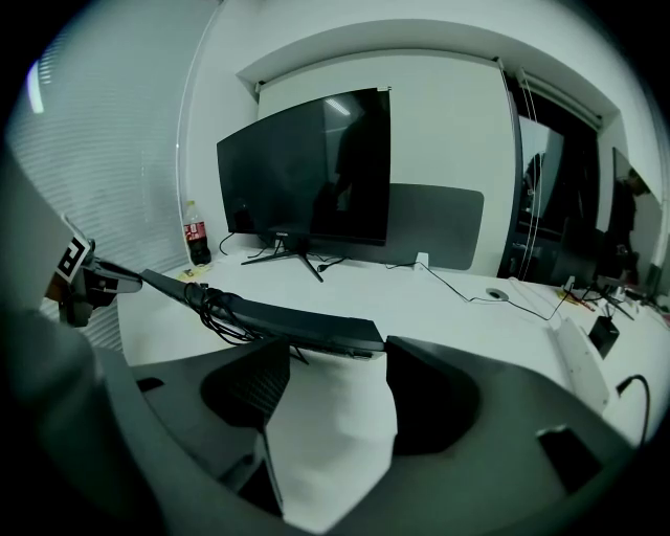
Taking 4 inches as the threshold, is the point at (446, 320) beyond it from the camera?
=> Yes
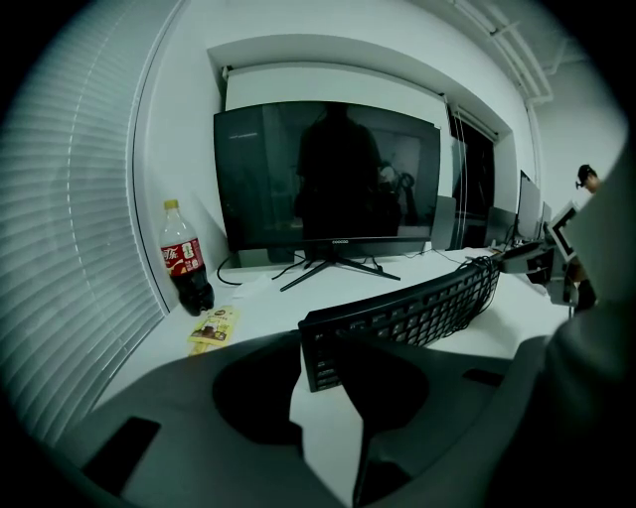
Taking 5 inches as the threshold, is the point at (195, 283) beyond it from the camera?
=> Yes
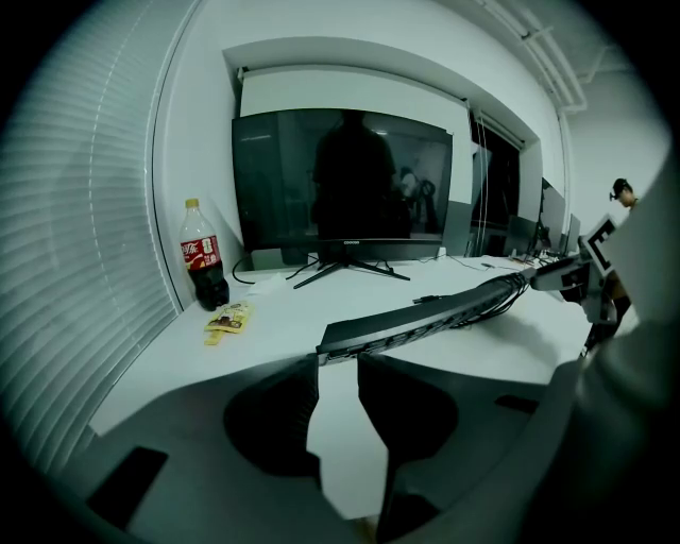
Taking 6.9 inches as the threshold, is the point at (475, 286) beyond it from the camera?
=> Yes
